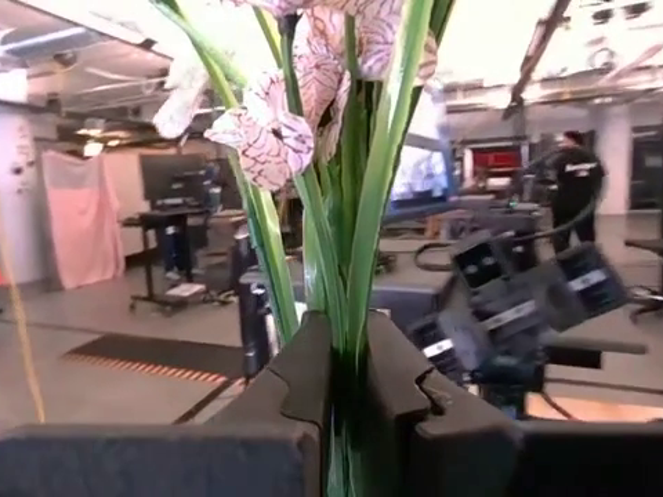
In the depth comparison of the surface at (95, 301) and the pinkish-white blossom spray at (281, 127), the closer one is the pinkish-white blossom spray at (281, 127).
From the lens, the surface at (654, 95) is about 479 cm away.
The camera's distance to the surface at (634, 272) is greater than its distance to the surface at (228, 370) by 126 cm.
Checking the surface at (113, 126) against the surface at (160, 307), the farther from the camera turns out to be the surface at (113, 126).
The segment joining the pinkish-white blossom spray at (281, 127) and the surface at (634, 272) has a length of 482 cm.
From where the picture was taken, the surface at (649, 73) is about 477 cm away.
